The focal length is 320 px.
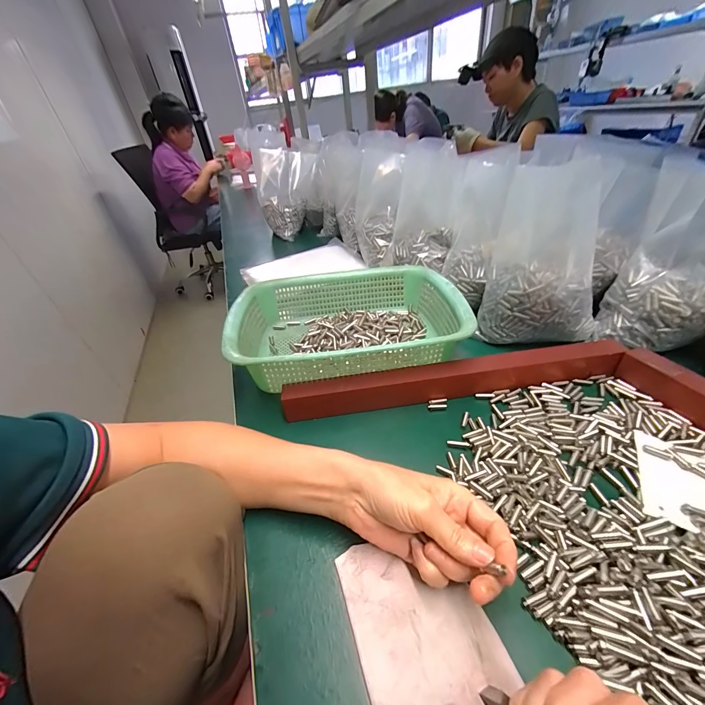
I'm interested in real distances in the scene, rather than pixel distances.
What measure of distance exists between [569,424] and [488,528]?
176 millimetres

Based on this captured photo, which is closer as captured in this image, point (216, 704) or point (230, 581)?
point (230, 581)

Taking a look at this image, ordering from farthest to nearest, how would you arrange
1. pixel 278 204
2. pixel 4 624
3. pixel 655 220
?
pixel 278 204 > pixel 655 220 > pixel 4 624

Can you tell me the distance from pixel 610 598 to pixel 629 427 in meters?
0.18

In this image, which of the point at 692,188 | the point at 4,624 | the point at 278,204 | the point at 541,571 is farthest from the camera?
the point at 278,204

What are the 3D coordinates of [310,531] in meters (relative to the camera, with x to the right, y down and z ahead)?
(-0.035, 0.152, 0.270)

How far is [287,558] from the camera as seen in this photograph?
0.25m

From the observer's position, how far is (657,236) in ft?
1.23

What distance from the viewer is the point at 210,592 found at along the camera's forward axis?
0.663 ft

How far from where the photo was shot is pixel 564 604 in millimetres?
212

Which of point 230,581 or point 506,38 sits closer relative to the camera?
point 230,581

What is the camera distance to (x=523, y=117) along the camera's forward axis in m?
1.19

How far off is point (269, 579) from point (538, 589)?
194 mm

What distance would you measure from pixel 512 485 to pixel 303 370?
232mm

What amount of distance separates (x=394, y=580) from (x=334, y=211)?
0.81m

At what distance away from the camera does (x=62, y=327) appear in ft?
3.79

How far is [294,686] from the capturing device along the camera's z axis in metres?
0.20

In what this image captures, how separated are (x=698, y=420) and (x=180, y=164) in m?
2.21

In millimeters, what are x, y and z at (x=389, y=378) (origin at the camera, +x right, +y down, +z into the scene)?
(42, 29, 361)

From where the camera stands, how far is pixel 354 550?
25.2cm

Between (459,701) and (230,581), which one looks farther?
(230,581)

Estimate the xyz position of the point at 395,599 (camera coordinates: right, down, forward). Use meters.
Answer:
(0.030, 0.175, 0.226)

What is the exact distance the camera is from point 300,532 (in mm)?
271
